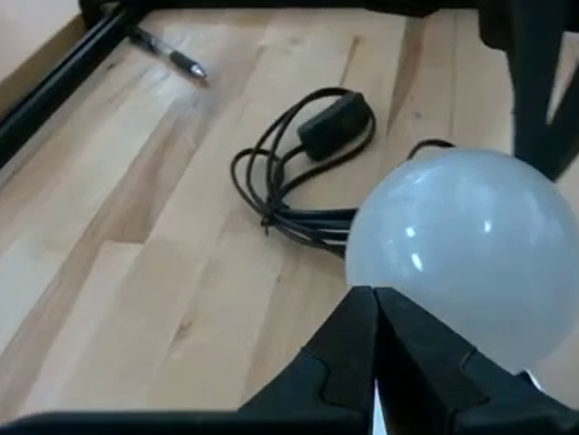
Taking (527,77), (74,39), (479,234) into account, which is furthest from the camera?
(74,39)

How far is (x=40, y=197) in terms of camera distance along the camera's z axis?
1.200 feet

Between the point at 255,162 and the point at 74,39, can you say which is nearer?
the point at 255,162

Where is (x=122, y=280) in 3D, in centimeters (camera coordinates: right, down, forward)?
(-9.8, 3.7, 30.1)

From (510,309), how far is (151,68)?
17.21 inches

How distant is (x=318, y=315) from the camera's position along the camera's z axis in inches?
10.45

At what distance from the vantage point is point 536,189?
11.8 cm

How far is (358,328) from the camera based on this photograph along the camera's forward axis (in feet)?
0.27

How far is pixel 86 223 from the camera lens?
1.115 ft

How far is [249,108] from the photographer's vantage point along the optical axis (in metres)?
0.41

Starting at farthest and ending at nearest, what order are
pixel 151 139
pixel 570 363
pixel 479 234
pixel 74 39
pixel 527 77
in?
1. pixel 74 39
2. pixel 151 139
3. pixel 570 363
4. pixel 527 77
5. pixel 479 234

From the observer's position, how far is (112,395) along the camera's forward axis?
0.25 metres

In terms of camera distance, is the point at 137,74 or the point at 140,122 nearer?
the point at 140,122

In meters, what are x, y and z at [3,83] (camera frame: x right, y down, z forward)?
(-0.264, -0.124, 0.482)

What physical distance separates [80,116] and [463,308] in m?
0.40

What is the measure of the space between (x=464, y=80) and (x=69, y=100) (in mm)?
340

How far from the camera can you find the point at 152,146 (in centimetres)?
38.9

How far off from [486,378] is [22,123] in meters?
0.43

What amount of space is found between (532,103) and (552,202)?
0.03m

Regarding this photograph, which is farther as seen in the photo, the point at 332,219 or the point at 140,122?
the point at 140,122

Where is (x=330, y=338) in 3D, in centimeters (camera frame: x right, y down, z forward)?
(0.7, 1.9, 7.7)

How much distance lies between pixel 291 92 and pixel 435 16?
182 millimetres

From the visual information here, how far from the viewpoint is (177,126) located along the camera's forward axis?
403mm
